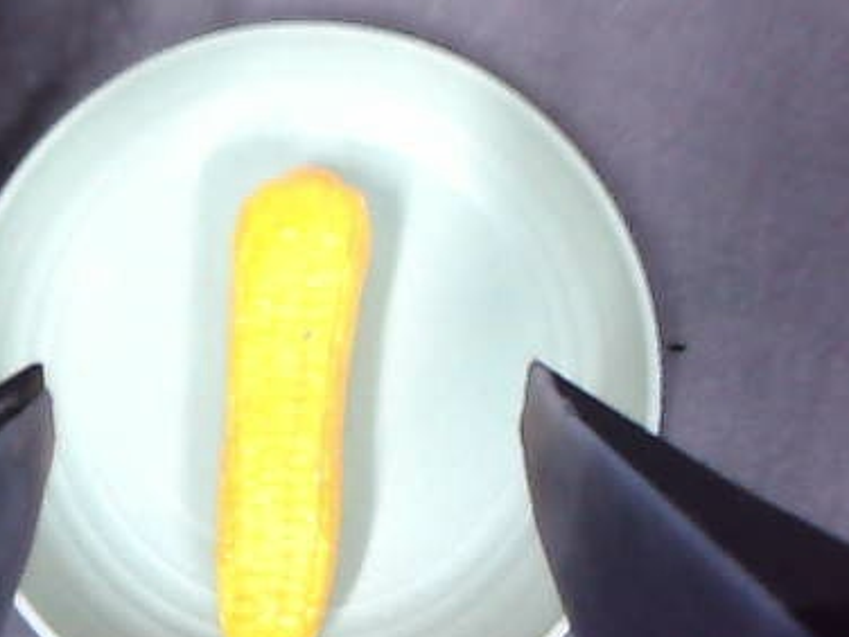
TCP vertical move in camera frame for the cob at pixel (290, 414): down
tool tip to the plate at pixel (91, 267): 8 inches
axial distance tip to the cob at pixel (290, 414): 5 inches
